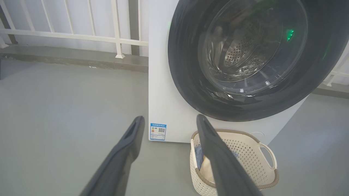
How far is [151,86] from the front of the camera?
1.429ft

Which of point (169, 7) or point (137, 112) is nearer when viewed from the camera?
point (169, 7)

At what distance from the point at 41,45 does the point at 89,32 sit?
20.02 inches

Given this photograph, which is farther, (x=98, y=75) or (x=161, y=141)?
(x=98, y=75)

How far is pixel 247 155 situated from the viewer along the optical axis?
551 millimetres

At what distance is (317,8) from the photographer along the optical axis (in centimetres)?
30.7

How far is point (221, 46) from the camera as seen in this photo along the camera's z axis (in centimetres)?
41.8

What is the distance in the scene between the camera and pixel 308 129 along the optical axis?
2.700 feet

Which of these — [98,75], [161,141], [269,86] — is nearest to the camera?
[269,86]

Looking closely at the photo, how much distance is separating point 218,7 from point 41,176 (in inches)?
29.29

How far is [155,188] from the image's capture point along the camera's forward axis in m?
0.457

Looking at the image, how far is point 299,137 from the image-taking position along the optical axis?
0.749 m

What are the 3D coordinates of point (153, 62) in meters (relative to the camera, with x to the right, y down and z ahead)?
(-0.061, -0.095, 0.394)

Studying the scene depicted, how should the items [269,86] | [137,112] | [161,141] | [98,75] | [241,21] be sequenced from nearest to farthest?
1. [241,21]
2. [269,86]
3. [161,141]
4. [137,112]
5. [98,75]

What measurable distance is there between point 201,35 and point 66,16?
3.752ft

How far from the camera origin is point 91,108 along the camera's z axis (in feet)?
2.397

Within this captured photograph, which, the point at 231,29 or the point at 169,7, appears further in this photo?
the point at 231,29

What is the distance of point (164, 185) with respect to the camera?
0.468 metres

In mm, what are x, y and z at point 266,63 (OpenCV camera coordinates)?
(309, -105, 447)

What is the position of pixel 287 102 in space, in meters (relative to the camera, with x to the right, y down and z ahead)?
(0.363, 0.022, 0.425)

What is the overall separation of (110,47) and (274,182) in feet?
4.488

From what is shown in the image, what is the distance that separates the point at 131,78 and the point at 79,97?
1.244 ft

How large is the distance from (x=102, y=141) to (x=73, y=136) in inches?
5.11
